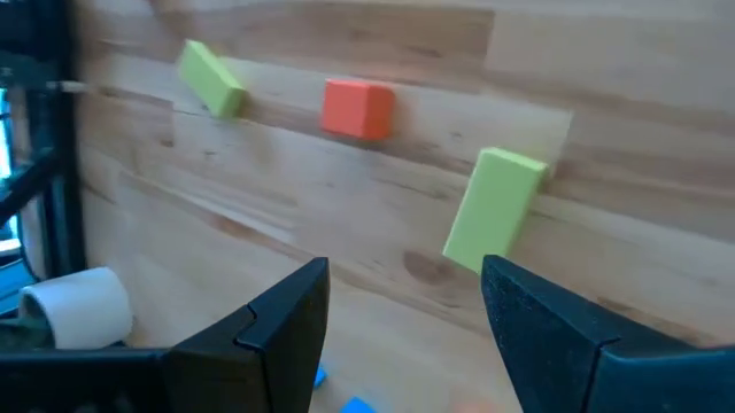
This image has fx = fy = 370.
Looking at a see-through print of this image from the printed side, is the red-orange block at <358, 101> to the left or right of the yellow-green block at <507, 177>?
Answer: Left.
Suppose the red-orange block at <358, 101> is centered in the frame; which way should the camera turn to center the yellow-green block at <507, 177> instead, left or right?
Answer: Right.
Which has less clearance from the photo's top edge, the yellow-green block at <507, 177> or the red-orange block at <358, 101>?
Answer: The red-orange block.
